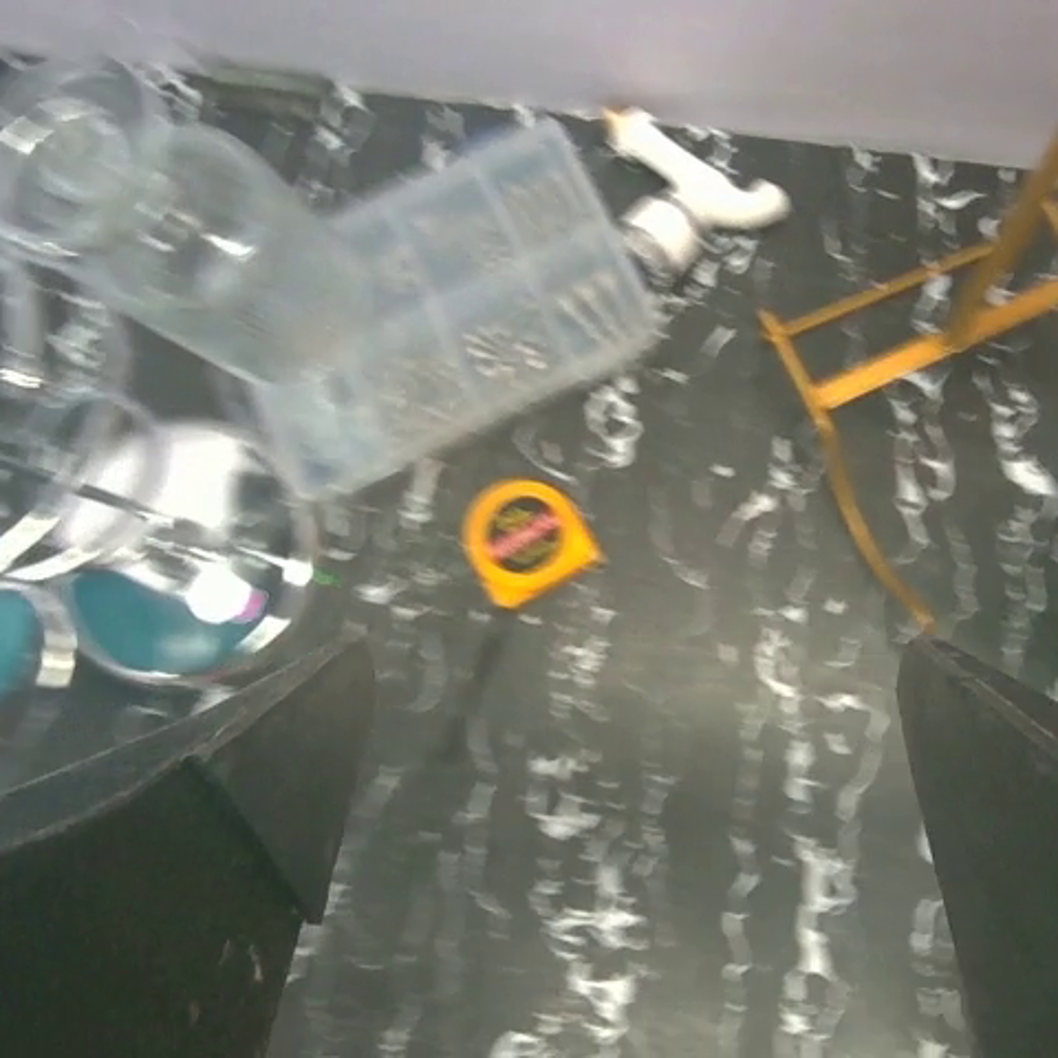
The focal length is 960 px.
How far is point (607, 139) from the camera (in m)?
0.539
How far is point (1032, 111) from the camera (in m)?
0.492
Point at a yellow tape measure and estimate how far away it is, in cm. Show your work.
Pixel: (530, 541)
Edge pixels: (498, 486), (552, 587)
Apparent size = sqrt((552 - 498)**2 + (587 - 486)**2) = 115 px
Actual size ~ 5.9 cm
Distance from the camera = focal length * actual size / apparent size = 960 * 5.9 / 115 = 49.3 cm
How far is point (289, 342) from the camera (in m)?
0.341
